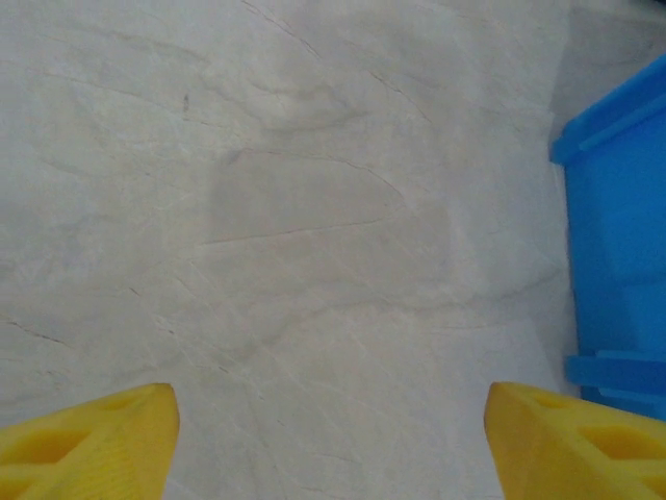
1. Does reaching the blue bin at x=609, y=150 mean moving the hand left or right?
Right
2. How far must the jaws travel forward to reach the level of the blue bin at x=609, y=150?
Around 16.7 cm
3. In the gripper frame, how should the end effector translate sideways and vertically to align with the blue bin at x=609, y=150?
Right 16.2 cm; up 2.2 cm
